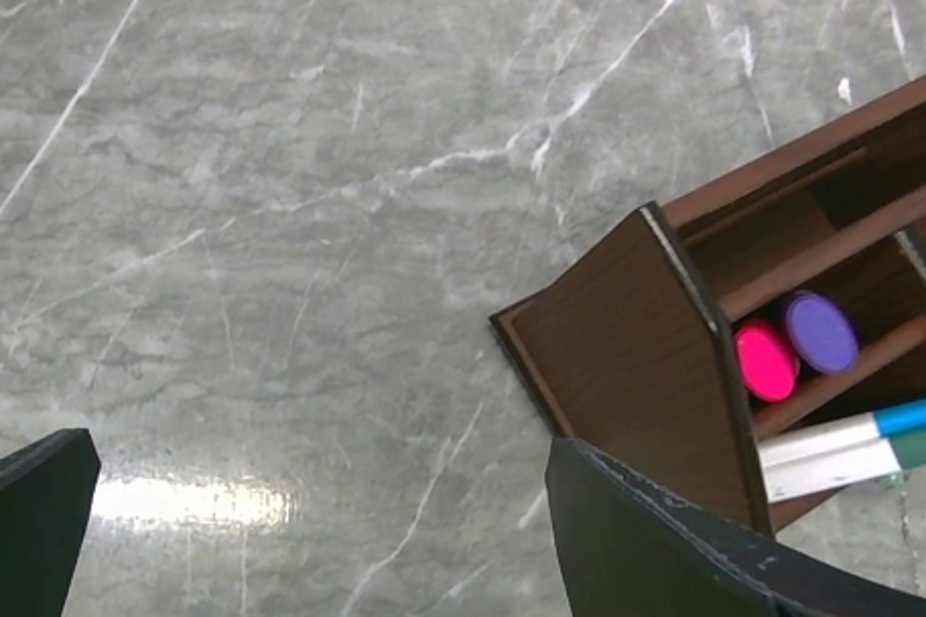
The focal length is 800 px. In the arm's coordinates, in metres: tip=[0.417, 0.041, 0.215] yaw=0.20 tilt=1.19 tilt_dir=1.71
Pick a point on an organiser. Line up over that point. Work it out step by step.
Organiser: pixel (924, 145)
Where the gripper would land: (273, 536)
Gap right in the image ≈ 0.267 m
Gap up in the image ≈ 0.162 m
Image right, in the arm's axes = (cos(yaw), sin(yaw)) = (cos(0.20), sin(0.20)) = (0.980, 0.199)
Image up, in the arm's axes = (-sin(yaw), cos(yaw)) = (-0.199, 0.980)
Move = gap right · image right + gap up · image up = 0.267 · (0.980, 0.199) + 0.162 · (-0.199, 0.980) = (0.229, 0.212) m
New position = tip + move = (0.417, 0.041) + (0.229, 0.212) = (0.646, 0.253) m
Distance to move = √(0.229² + 0.212²) = 0.312 m
Already lined up (within 0.02 m)? 0.312 ≥ 0.02, so no
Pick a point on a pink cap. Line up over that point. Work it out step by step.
Pink cap: pixel (770, 364)
Where the gripper would land: (273, 536)
Gap right in the image ≈ 0.156 m
Gap up in the image ≈ 0.050 m
Image right, in the arm's axes = (cos(yaw), sin(yaw)) = (cos(0.20), sin(0.20)) = (0.980, 0.199)
Image up, in the arm's axes = (-sin(yaw), cos(yaw)) = (-0.199, 0.980)
Move = gap right · image right + gap up · image up = 0.156 · (0.980, 0.199) + 0.050 · (-0.199, 0.980) = (0.143, 0.080) m
New position = tip + move = (0.417, 0.041) + (0.143, 0.080) = (0.560, 0.121) m
Distance to move = √(0.143² + 0.080²) = 0.164 m
Already lined up (within 0.02 m)? 0.164 ≥ 0.02, so no
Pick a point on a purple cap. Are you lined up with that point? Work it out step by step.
Purple cap: pixel (821, 331)
Where the gripper would land: (273, 536)
Gap right in the image ≈ 0.159 m
Gap up in the image ≈ 0.054 m
Image right, in the arm's axes = (cos(yaw), sin(yaw)) = (cos(0.20), sin(0.20)) = (0.980, 0.199)
Image up, in the arm's axes = (-sin(yaw), cos(yaw)) = (-0.199, 0.980)
Move = gap right · image right + gap up · image up = 0.159 · (0.980, 0.199) + 0.054 · (-0.199, 0.980) = (0.145, 0.085) m
New position = tip + move = (0.417, 0.041) + (0.145, 0.085) = (0.562, 0.126) m
Distance to move = √(0.145² + 0.085²) = 0.168 m
Lined up (within 0.02 m)? 0.168 ≥ 0.02, so no
